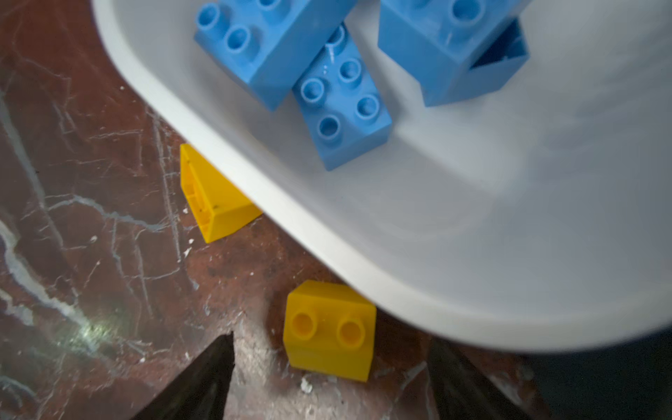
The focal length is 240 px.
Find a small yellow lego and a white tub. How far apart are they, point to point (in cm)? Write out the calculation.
Small yellow lego: at (330, 317), depth ≈ 8.3 cm
White tub: at (491, 203), depth ≈ 9.7 cm
Difference in the image plane ≈ 7.6 cm
Depth difference = 9.7 - 8.3 = 1.4 cm
Total distance = √(difference in the image plane² + depth difference²) = √(7.6² + 1.4²) = 7.7 cm
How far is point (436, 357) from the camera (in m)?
0.086
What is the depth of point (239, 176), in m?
0.053
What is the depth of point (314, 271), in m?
0.112
